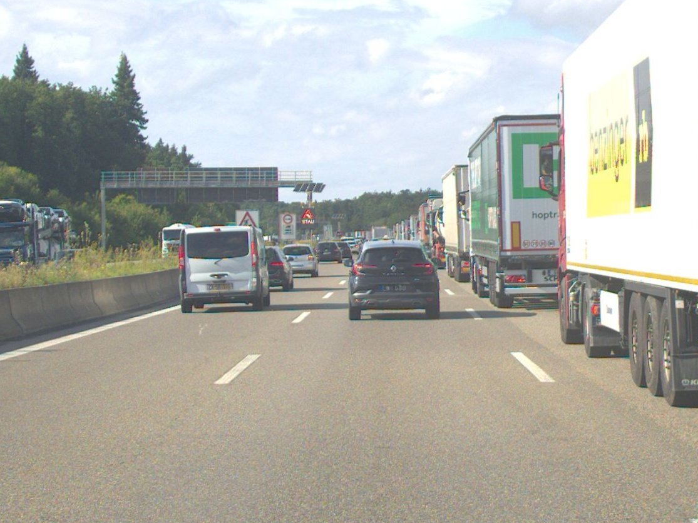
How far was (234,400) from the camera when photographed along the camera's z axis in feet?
66.9

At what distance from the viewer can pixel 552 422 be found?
58.5ft

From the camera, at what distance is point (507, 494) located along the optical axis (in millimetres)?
12943

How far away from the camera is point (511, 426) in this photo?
1748 centimetres

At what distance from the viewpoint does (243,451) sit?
15427 millimetres

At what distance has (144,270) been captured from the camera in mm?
55797

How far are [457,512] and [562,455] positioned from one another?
10.5ft

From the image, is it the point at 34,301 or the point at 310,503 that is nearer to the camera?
the point at 310,503

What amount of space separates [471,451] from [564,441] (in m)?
0.99

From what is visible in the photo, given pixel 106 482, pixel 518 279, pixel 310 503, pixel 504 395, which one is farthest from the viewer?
pixel 518 279

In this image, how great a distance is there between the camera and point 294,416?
61.6ft

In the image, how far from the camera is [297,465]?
14543mm

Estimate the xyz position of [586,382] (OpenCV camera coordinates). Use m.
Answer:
(2.53, 1.28, 22.81)

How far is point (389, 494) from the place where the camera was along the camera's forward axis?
42.4ft

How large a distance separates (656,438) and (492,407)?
123 inches

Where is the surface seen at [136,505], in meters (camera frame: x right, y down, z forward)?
(-1.24, 1.41, 12.52)

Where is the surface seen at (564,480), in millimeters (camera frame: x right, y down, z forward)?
(1378, 1393, 13694)

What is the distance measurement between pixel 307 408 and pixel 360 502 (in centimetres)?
706

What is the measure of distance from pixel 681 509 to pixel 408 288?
28.7 meters

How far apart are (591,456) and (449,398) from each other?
5634 mm

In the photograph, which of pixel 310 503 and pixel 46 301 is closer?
pixel 310 503

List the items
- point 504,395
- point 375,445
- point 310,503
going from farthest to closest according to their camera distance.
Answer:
point 504,395, point 375,445, point 310,503

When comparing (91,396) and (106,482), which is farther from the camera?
(91,396)
